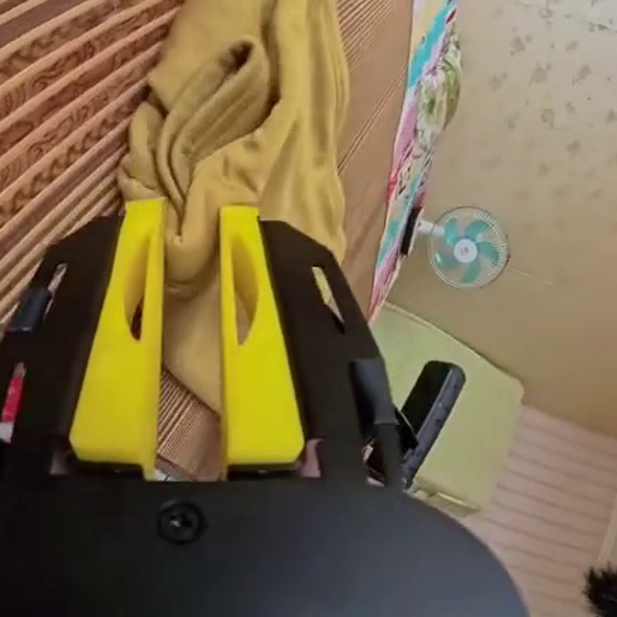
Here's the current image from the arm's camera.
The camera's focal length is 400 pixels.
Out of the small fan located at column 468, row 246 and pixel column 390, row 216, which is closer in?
Should be pixel column 390, row 216.
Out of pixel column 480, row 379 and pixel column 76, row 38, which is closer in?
Should be pixel column 76, row 38.
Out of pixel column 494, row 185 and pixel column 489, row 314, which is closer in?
Should be pixel column 494, row 185.
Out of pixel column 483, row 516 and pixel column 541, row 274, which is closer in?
Should be pixel column 541, row 274.
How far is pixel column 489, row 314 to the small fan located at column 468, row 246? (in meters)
Best guess: 0.86 m.
